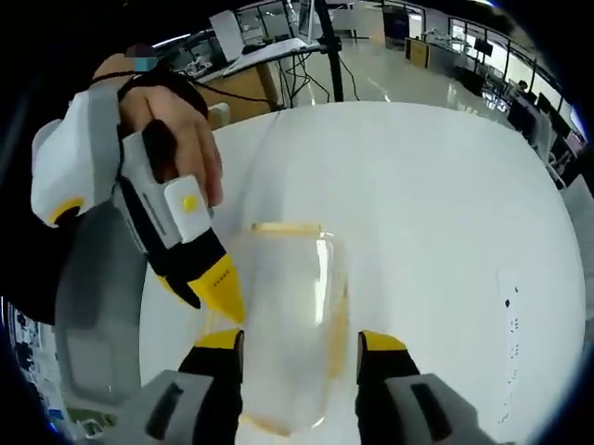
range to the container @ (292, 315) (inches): 8.3
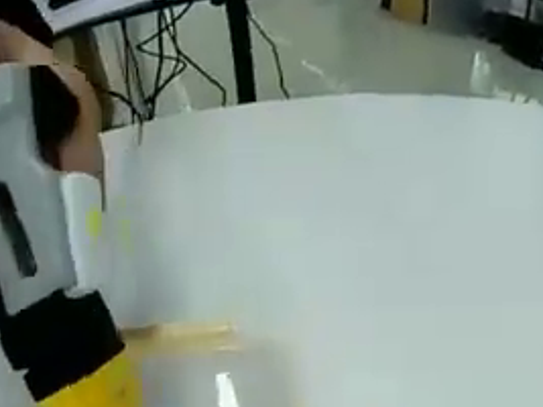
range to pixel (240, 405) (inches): 8.4
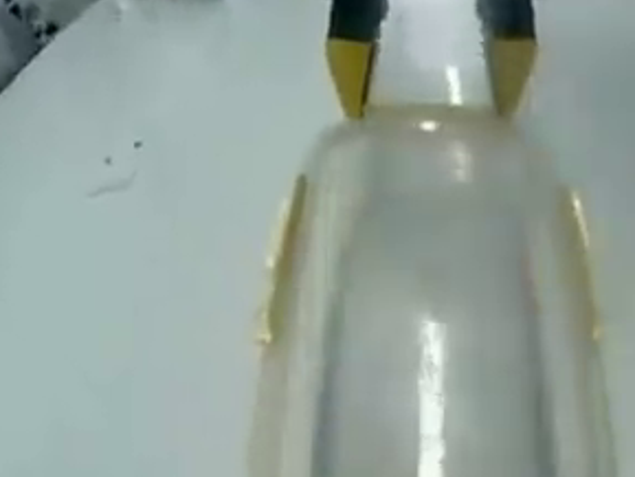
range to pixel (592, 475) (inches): 6.3
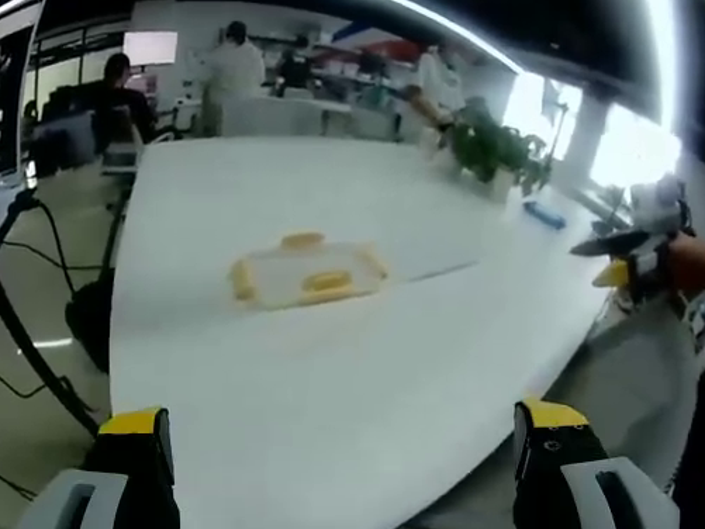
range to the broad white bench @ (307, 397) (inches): 9.8
